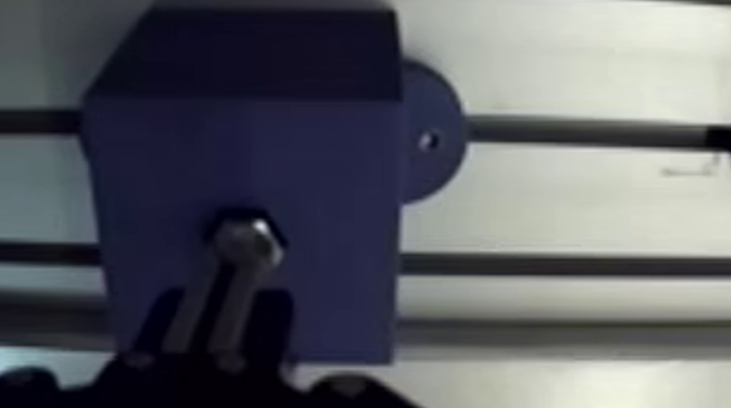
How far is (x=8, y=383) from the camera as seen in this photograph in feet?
0.424

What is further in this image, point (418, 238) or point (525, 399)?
point (525, 399)

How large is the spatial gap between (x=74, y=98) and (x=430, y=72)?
0.363 feet

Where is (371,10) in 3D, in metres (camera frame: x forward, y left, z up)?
(0.258, -0.002, 0.055)

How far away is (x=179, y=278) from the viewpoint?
224 millimetres

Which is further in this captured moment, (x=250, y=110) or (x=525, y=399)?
(x=525, y=399)

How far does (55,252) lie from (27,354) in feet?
0.131

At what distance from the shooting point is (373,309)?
8.94 inches

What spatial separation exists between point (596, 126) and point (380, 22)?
0.271ft

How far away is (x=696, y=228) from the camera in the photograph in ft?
0.975

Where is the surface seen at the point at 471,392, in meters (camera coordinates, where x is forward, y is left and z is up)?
(0.319, -0.038, -0.067)

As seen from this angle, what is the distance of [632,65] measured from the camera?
26.9 cm

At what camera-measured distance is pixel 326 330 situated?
230 mm

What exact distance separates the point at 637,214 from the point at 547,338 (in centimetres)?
5.5

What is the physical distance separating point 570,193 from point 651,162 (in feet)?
0.093

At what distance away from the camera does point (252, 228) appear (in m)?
0.213

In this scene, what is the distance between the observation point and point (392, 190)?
0.211m

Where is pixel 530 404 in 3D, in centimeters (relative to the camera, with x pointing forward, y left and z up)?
(32.2, -6.0, -7.3)

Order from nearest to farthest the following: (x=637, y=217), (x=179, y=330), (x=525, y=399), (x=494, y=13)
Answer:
1. (x=179, y=330)
2. (x=494, y=13)
3. (x=637, y=217)
4. (x=525, y=399)

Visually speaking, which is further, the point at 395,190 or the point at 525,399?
the point at 525,399

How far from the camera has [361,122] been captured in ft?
0.668

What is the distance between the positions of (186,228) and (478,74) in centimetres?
10.5

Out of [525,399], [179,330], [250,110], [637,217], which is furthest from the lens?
[525,399]
